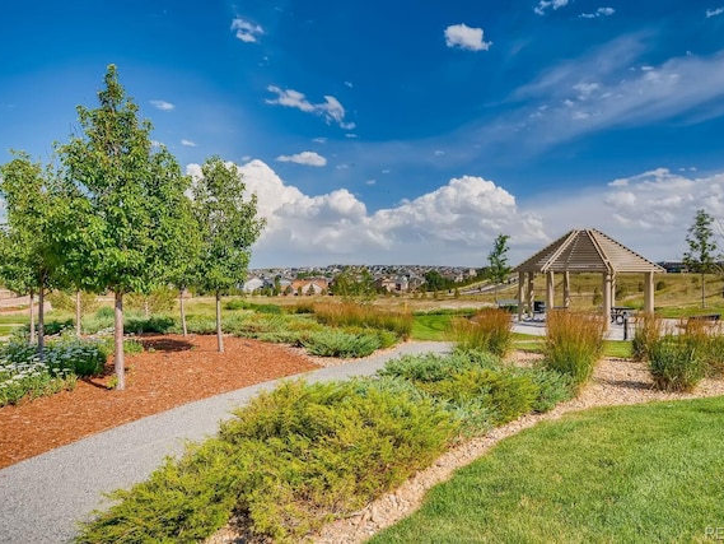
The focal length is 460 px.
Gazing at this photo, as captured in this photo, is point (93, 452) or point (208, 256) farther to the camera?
point (208, 256)

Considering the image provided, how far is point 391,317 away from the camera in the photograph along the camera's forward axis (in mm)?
12985

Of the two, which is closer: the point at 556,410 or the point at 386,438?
the point at 386,438

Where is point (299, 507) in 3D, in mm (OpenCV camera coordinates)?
(-424, 1615, 3176)

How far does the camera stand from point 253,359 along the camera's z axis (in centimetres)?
984

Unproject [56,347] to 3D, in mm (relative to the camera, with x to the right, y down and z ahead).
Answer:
(-6192, 1527, 9602)

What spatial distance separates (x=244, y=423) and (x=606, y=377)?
5811 mm

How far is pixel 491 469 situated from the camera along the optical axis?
3.75m

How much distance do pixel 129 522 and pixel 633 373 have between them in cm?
751

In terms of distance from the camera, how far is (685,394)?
617 cm

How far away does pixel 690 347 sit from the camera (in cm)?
644

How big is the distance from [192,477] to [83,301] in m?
20.9

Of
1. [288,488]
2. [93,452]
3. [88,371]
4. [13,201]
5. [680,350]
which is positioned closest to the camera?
[288,488]

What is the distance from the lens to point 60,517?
11.6ft

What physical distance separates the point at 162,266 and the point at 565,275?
15.0 m

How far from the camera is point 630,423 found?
4747 mm

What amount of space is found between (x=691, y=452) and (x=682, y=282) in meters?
43.3

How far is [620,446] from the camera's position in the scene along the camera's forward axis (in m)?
4.08

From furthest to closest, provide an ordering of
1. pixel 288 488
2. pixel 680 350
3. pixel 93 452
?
pixel 680 350
pixel 93 452
pixel 288 488

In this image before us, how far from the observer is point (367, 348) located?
10510 millimetres

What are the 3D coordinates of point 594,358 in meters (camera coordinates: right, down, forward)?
(3.33, 1.24, 6.47)

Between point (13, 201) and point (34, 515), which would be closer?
point (34, 515)

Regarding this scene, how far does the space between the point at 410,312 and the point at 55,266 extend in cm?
846
